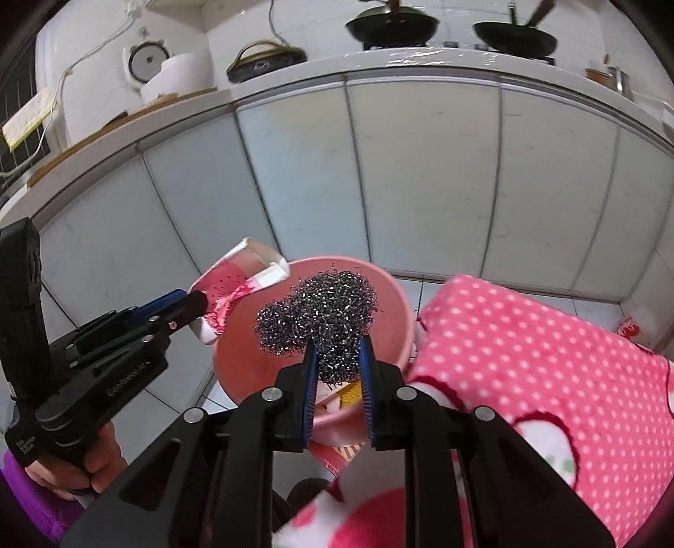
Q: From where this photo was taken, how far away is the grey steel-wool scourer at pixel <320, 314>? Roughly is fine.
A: 13 cm
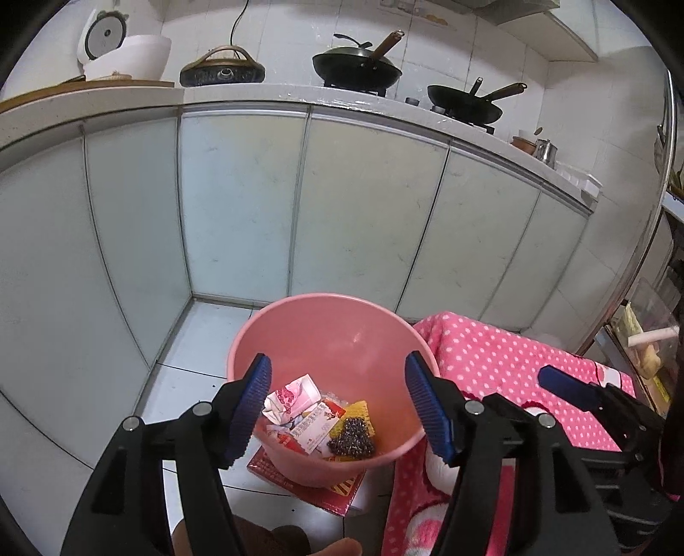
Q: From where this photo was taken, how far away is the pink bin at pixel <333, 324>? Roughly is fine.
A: 36 cm
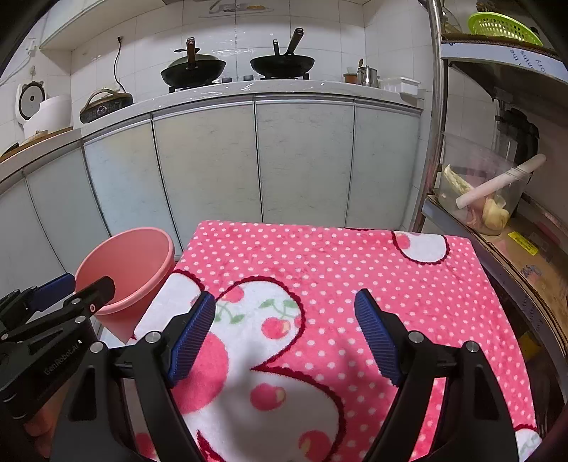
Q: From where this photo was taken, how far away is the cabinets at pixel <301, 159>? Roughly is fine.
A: 83 cm
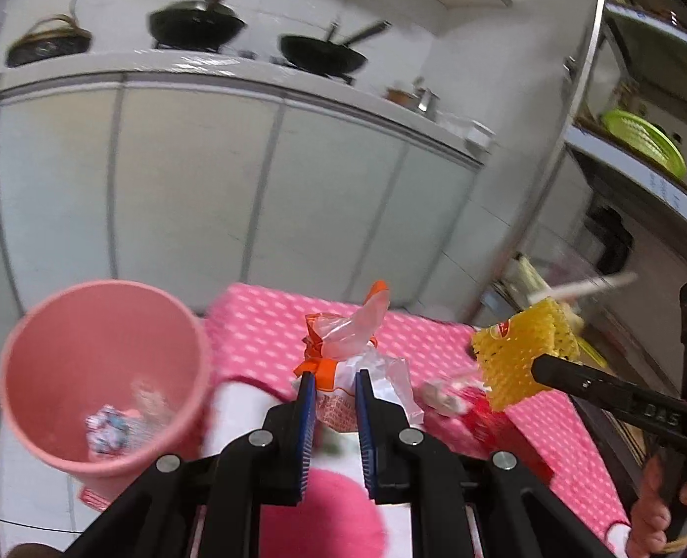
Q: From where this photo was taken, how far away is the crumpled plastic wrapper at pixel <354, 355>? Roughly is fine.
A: 13 cm
